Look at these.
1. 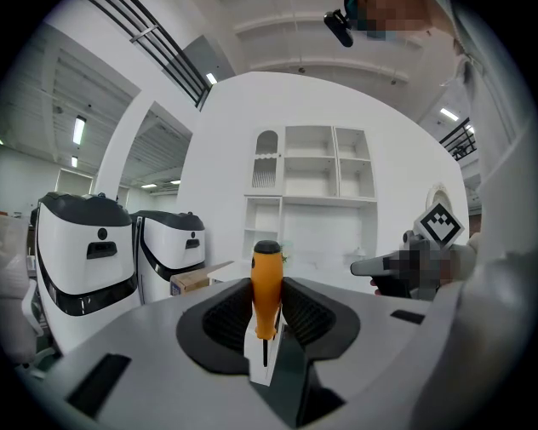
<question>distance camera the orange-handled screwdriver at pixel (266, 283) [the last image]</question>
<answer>10 centimetres from the camera.</answer>
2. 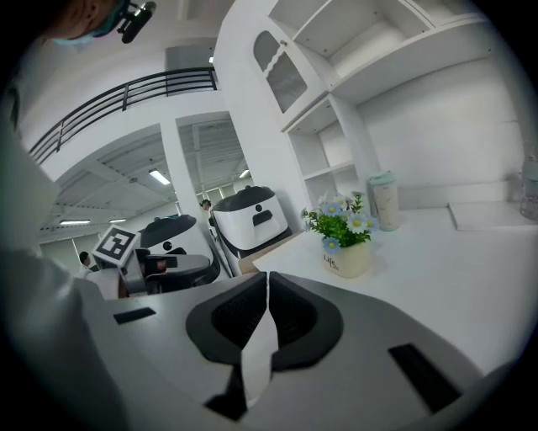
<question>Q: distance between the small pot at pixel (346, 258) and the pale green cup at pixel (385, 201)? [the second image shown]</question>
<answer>Estimated: 24 centimetres.</answer>
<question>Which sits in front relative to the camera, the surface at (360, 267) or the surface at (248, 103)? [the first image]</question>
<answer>The surface at (360, 267), it seems.</answer>
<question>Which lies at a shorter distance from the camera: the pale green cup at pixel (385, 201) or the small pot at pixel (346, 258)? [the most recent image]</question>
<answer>The small pot, it seems.</answer>
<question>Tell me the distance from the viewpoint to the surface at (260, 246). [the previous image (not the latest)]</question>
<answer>That's 10 centimetres.</answer>
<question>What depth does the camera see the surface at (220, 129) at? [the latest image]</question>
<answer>Its depth is about 223 centimetres.</answer>
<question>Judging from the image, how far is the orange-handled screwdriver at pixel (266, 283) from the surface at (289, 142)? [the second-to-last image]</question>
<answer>About 134 centimetres.</answer>
